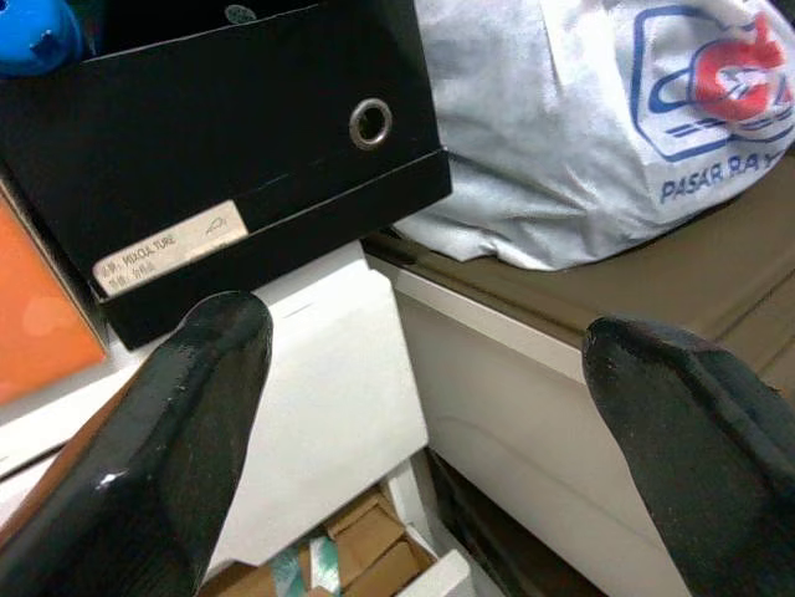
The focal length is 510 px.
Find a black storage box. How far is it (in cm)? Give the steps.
Pixel: (277, 137)
Edge pixels: (194, 36), (256, 285)
Span in the image = √((256 − 194)² + (285 − 36)²) = 257 px
Physical span ≈ 12.2 cm
Distance from the camera = focal length × physical span / span in the image = 510 × 12.2 / 257 = 24.2 cm
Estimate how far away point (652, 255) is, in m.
0.354
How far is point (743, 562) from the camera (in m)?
0.062
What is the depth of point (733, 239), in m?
0.350
